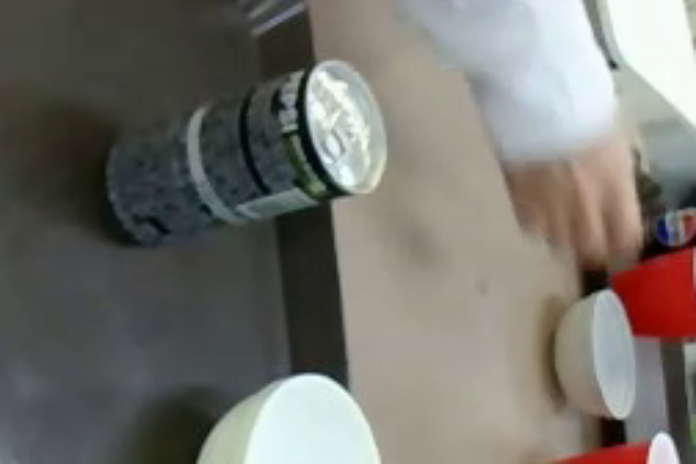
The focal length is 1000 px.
**Question:** narrower than 0.95 inches, the dark can at pixel (288, 145)? Reply YES or NO.
**Answer:** NO

**Question:** What's the depth to the dark can at pixel (288, 145)? Answer in inches.
**Answer:** 13.9 inches

